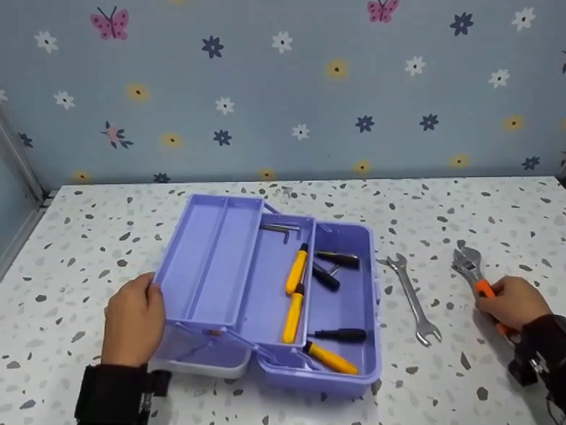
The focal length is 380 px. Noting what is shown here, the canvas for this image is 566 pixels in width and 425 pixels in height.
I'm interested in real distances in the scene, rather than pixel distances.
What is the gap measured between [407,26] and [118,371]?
2.231ft

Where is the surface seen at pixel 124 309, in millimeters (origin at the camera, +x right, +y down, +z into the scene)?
(-178, 109, 425)

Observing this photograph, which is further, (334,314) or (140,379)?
(334,314)

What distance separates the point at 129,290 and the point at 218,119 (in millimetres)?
433

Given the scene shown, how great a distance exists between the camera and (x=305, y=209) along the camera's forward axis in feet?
2.576

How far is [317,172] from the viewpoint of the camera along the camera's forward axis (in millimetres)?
852

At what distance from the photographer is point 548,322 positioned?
1.523 feet

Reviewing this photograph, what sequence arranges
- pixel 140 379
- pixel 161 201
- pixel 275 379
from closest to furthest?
pixel 140 379 → pixel 275 379 → pixel 161 201

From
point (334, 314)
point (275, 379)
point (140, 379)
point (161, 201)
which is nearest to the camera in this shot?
point (140, 379)

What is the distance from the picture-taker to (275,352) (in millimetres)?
472

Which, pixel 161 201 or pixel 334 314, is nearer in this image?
pixel 334 314

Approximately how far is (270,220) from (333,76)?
0.305 m

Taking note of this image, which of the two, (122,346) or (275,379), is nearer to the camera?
(122,346)

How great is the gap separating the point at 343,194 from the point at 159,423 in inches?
21.03

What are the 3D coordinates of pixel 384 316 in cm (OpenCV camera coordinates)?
(15.9, 16.3, 60.0)

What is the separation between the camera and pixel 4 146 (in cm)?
75.6

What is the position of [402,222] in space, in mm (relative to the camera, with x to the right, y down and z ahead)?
(235, 20, 752)

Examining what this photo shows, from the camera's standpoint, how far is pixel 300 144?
805 mm

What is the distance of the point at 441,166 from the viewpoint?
0.849m

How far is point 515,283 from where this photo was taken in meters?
0.538

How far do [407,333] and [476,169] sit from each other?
0.465m

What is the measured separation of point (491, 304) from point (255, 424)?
0.367 metres

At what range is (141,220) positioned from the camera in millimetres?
764
